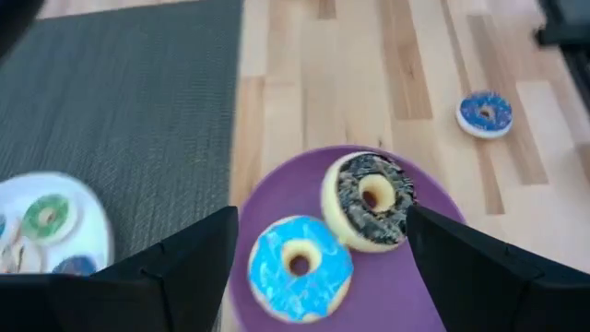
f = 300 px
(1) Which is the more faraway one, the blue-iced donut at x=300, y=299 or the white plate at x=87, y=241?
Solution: white plate
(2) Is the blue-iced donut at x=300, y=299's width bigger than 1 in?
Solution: yes
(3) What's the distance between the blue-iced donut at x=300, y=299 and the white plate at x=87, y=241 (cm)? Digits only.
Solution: 21.6
